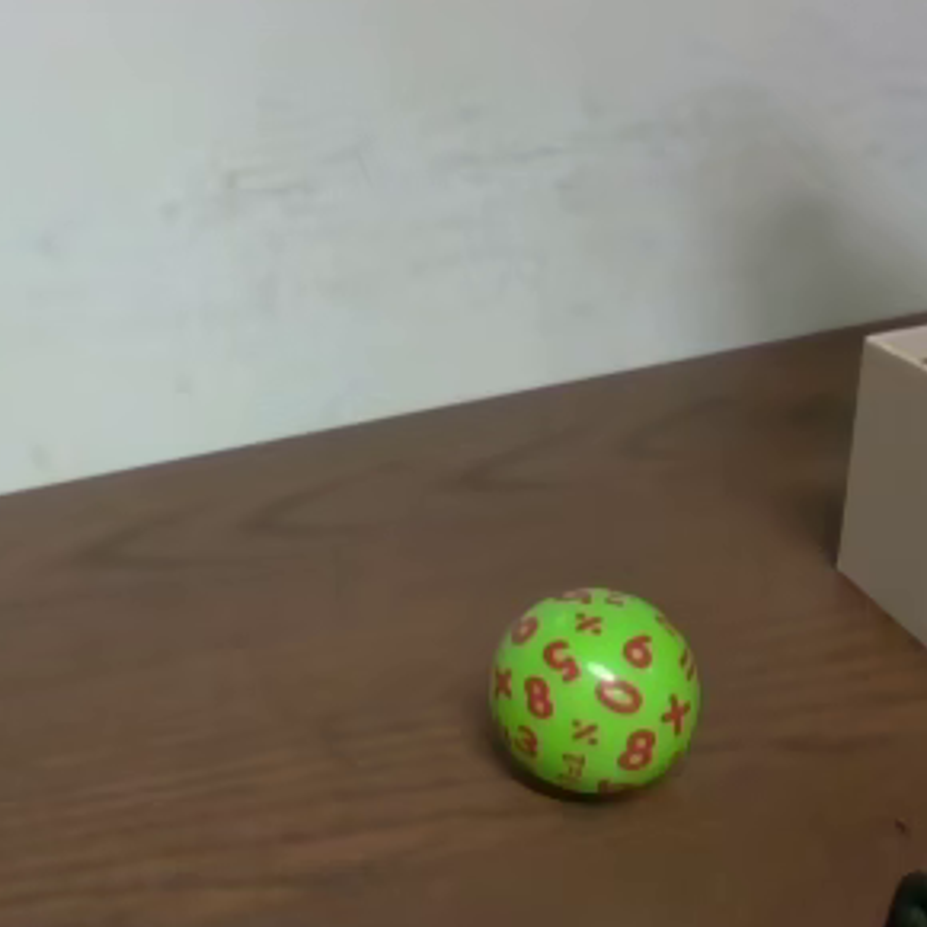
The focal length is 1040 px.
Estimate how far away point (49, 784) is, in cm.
38.2
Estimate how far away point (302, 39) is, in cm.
51.9
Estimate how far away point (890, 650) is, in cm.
38.8
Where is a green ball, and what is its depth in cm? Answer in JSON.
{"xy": [596, 672], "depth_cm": 30.9}
